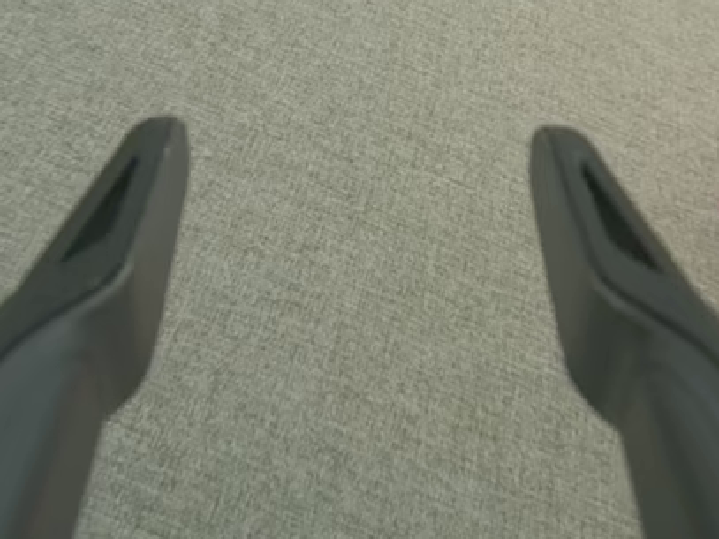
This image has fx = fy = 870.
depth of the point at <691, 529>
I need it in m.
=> 0.074 m
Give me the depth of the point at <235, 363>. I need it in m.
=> 0.204 m
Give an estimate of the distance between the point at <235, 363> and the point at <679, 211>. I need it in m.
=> 0.152 m
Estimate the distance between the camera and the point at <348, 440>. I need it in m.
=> 0.204 m
